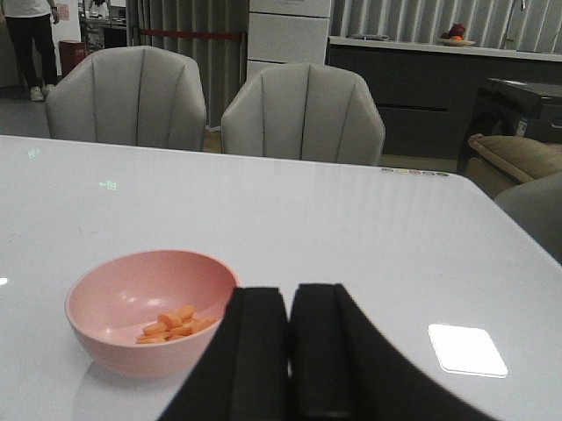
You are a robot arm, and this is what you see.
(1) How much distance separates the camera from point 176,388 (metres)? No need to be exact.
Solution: 0.34
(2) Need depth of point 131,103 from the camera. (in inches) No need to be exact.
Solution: 54
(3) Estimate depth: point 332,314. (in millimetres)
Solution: 106
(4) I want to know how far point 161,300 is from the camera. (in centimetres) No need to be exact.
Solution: 41
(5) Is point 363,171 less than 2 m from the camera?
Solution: Yes.
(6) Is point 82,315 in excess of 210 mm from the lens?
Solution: Yes.
